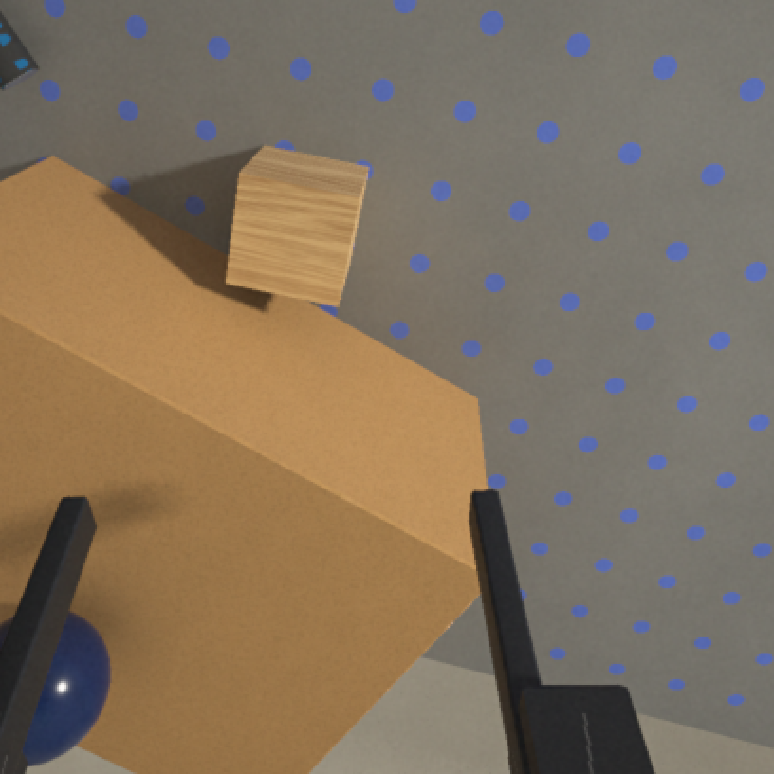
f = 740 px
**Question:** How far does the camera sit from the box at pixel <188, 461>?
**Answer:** About 19.5 cm.

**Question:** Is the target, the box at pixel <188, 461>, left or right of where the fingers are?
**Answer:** Left.

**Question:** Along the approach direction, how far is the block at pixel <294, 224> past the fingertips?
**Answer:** About 9.5 cm.

